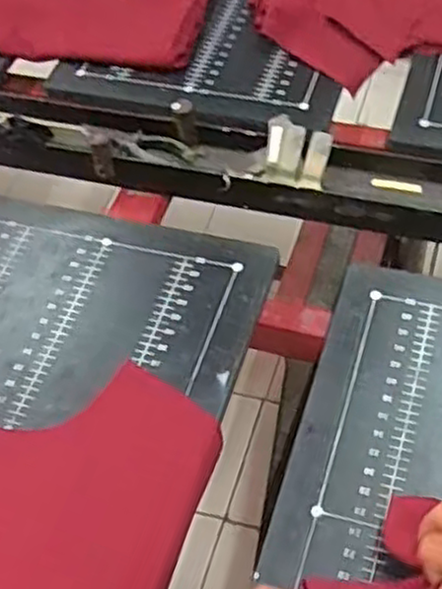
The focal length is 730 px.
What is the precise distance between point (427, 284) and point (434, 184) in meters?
0.145

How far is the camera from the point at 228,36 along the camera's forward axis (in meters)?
1.088

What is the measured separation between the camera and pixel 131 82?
104.6cm

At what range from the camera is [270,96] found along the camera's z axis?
100.3 cm

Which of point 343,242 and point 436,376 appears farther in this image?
point 343,242

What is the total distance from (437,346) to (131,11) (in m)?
0.704

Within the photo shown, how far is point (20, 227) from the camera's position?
90.4 cm

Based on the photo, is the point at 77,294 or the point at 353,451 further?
the point at 77,294

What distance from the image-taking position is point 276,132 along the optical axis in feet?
2.914

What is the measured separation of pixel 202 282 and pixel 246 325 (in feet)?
0.254

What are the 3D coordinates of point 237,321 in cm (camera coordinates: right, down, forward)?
(1.8, 3.0, 77.7)

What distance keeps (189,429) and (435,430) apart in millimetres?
241

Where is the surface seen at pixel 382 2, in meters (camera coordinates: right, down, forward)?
(0.229, -0.408, 1.057)

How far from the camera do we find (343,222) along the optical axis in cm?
84.8

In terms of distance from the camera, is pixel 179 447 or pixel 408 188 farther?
pixel 408 188

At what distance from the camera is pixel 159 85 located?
3.389ft

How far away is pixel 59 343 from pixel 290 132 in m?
0.366

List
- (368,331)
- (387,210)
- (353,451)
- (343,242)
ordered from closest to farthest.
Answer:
1. (353,451)
2. (368,331)
3. (387,210)
4. (343,242)

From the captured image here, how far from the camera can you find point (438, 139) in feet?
3.012

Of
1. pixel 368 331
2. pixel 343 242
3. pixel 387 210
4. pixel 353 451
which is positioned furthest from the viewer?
pixel 343 242

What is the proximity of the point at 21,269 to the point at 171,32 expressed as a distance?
44.6 cm

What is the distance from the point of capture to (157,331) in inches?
30.83

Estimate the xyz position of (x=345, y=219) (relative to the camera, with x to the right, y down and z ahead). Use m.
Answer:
(0.145, -0.085, 0.847)
